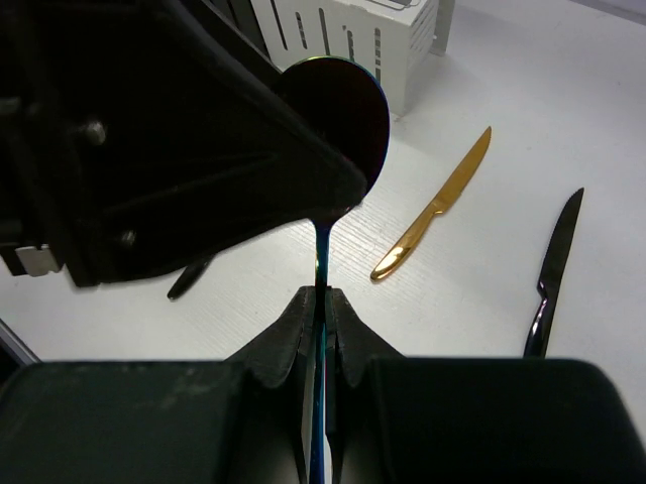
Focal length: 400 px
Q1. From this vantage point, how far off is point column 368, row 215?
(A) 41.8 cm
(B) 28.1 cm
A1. A

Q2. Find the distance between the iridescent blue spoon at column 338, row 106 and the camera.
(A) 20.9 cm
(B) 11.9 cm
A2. B

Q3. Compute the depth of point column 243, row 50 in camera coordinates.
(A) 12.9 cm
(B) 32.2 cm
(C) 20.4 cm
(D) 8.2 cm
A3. A

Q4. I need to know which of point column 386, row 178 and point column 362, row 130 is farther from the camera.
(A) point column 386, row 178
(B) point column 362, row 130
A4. A

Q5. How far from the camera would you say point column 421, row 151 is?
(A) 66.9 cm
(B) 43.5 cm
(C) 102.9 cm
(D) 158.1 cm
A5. B

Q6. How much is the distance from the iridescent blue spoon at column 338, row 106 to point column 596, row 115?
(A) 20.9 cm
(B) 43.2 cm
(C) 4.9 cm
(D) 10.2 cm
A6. B

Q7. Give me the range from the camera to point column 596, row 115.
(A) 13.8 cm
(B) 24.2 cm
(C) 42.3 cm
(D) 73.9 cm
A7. C

